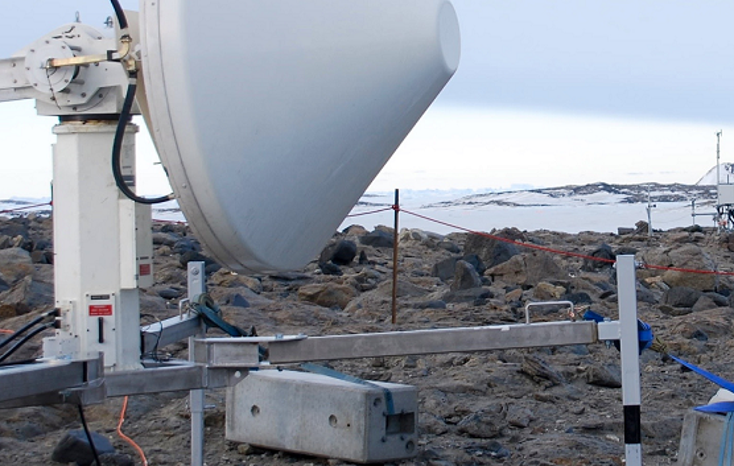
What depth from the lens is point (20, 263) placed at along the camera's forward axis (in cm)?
1449

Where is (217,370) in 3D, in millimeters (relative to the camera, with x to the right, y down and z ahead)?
(-652, 598, 4934)

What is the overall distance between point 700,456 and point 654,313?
23.1ft

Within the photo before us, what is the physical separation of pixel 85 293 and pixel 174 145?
1.04 meters

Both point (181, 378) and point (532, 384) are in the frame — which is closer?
point (181, 378)

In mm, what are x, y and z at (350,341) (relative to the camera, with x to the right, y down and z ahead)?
(-70, 475, 4909)

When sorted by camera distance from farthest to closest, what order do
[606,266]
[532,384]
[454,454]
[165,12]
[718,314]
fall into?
[606,266], [718,314], [532,384], [454,454], [165,12]

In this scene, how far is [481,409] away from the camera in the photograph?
25.0 feet

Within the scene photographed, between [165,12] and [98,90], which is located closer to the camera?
[165,12]

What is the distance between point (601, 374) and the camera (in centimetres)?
855

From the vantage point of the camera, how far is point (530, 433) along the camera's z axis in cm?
729

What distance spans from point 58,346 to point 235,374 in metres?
0.77

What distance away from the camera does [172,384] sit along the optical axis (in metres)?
4.81

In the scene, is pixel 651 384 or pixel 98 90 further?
pixel 651 384

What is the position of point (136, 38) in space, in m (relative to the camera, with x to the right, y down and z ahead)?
(-0.95, -0.80, 4.59)

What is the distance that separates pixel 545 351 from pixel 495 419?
2370 millimetres

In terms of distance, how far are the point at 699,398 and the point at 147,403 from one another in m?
4.04

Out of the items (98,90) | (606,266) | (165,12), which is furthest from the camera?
(606,266)

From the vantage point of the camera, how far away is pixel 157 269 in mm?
14657

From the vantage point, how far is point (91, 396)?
15.2 feet

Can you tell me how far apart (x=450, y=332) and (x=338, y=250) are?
11.3 m

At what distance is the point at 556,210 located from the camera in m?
58.1

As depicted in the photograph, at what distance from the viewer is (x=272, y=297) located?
1308 cm
